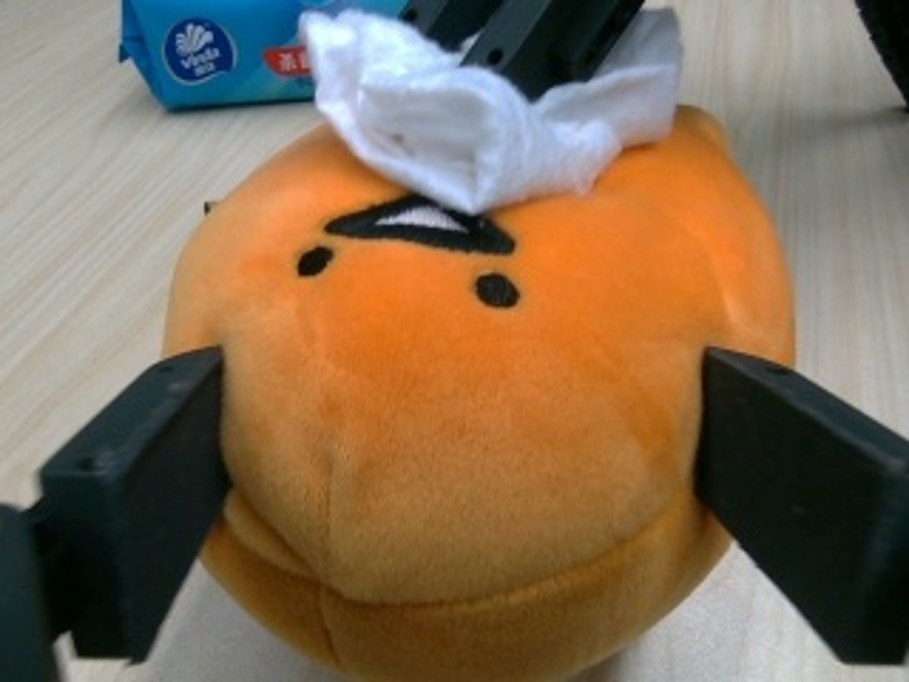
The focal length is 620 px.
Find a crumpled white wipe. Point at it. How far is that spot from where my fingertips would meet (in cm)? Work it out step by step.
Where the fingertips would meet: pixel (458, 382), depth ≈ 11.4 cm
Crumpled white wipe: pixel (472, 115), depth ≈ 9.5 cm
Ahead = object depth − fingertip depth = 9.5 − 11.4 = -1.9 cm
Right of the fingertips ≈ 0.1 cm
Down from the fingertips ≈ -4.2 cm
Distance = √(ahead² + right² + down²) = √((-1.9)² + 0.1² + (-4.2)²) = 4.6 cm
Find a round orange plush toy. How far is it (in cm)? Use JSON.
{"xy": [472, 427], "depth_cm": 7.2}
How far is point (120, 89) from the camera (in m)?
0.346
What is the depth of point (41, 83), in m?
0.363
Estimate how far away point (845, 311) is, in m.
0.191
